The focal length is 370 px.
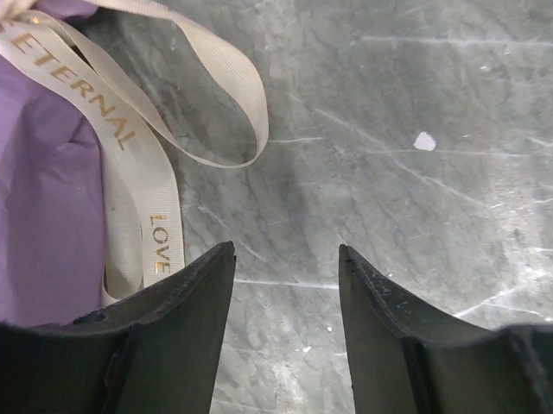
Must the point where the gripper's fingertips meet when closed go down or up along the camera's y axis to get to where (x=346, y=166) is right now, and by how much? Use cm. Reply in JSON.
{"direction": "up", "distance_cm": 3.9}

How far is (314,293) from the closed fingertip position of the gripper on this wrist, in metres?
0.059

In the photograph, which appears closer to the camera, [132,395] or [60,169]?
[132,395]

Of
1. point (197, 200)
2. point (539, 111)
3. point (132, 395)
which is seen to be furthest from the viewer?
point (197, 200)

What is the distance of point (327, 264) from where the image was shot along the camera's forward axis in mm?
195

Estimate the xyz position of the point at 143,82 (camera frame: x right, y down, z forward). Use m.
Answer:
(-0.071, -0.067, 0.204)

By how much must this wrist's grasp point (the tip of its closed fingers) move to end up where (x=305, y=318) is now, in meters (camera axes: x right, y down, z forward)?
(0.012, 0.042, 0.052)

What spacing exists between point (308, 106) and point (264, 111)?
22 mm

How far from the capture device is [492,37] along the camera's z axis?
0.165 meters

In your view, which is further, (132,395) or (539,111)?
(539,111)

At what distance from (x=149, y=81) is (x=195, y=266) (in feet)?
0.420

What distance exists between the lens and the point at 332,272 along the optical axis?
0.195 metres

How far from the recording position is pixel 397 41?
17.4 centimetres

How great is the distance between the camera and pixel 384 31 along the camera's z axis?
175 mm

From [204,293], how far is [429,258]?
0.411 ft

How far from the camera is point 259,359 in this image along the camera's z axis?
21.0 cm

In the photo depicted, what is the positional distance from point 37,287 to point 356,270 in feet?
0.443

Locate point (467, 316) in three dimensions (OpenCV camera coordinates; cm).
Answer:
(9.8, 5.6, 18.3)

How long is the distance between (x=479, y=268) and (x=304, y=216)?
0.300ft

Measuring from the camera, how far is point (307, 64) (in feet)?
0.606

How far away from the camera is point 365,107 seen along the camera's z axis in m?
0.181

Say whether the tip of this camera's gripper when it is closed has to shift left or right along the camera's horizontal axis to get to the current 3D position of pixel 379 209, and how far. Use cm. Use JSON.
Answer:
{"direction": "right", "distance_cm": 4.9}

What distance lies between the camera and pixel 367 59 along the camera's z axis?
0.585 ft

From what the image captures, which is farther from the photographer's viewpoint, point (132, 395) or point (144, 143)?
point (144, 143)

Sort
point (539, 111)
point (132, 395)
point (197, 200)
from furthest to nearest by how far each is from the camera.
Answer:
1. point (197, 200)
2. point (539, 111)
3. point (132, 395)

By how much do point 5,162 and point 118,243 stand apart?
8.1 cm

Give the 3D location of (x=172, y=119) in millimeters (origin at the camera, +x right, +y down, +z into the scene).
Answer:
(-55, -47, 203)
